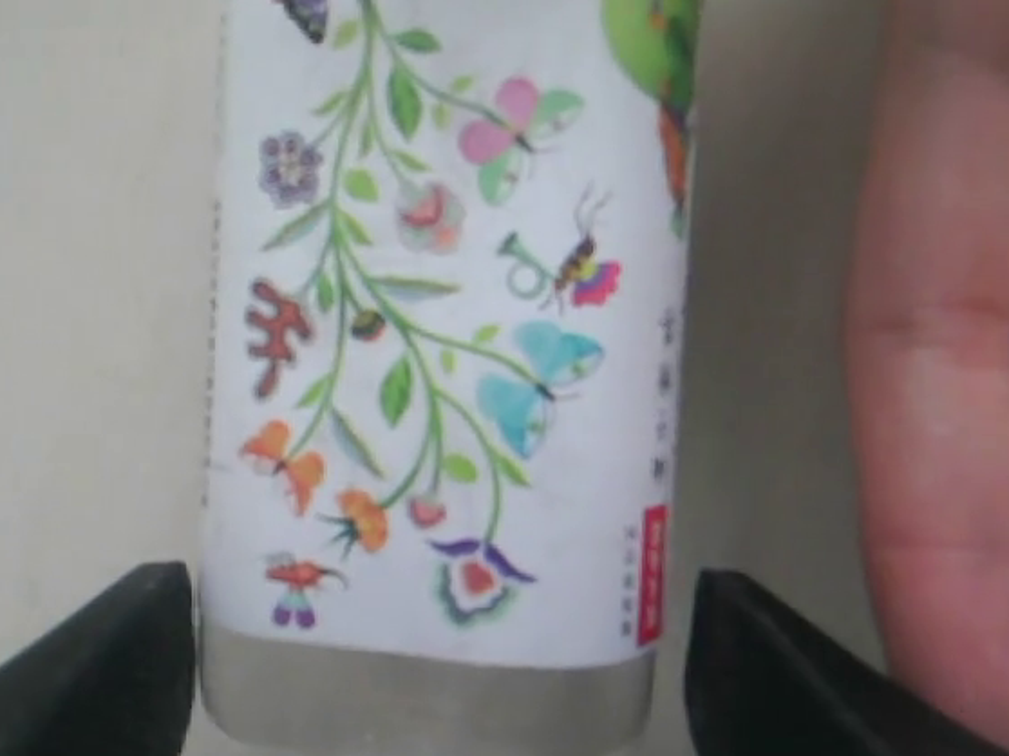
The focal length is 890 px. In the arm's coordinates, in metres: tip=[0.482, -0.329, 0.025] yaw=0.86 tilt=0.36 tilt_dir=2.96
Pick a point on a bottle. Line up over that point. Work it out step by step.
Bottle: at (447, 344)
Going straight down, the gripper lands at: (455, 630)
Offset right in the image ≈ 0.001 m
Offset up in the image ≈ 0.038 m
Image right, in the arm's axes = (cos(yaw), sin(yaw)) = (cos(0.86), sin(0.86)) = (0.652, 0.758)
Image up, in the arm's axes = (-sin(yaw), cos(yaw)) = (-0.758, 0.652)
Move = offset right × image right + offset up × image up = 0.001 × (0.652, 0.758) + 0.038 × (-0.758, 0.652) = (-0.028, 0.026) m
Target = tip + move = (0.482, -0.329) + (-0.028, 0.026) = (0.454, -0.303) m
Distance to move = √((-0.028)² + 0.026²) = 0.038 m
Lined up before moving (within 0.02 m)? 0.038 ≥ 0.02, so no
